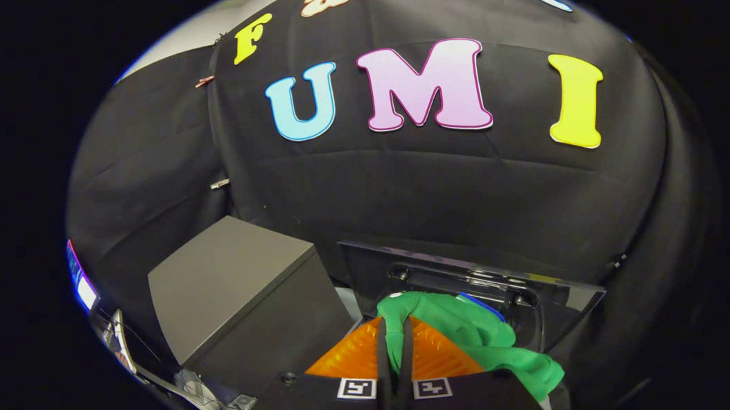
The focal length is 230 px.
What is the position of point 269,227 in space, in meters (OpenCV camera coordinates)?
(-0.545, 0.131, 1.203)

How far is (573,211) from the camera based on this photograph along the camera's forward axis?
1.528 feet

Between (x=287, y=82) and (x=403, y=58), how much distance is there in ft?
1.406

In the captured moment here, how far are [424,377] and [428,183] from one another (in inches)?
25.77

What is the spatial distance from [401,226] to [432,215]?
0.134m

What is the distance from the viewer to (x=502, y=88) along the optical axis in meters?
0.424

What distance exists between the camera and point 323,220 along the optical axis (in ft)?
3.203

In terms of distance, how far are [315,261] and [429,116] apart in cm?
50.7

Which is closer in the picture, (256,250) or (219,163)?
(256,250)

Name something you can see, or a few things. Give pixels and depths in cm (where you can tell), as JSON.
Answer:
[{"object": "washing machine", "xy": [573, 302]}, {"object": "plain grey box", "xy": [227, 281], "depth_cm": 29.0}, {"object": "square black-and-white marker", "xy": [356, 388], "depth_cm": 5.3}]

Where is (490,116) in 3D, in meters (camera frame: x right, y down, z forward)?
(0.307, -0.276, 0.479)

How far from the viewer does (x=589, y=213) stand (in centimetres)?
43.4

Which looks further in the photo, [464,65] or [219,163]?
[219,163]

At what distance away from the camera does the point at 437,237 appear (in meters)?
0.768

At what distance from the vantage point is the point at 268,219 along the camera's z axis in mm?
1167

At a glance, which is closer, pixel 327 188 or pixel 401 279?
pixel 401 279

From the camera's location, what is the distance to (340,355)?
0.083 meters

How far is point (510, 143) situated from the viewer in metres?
0.488
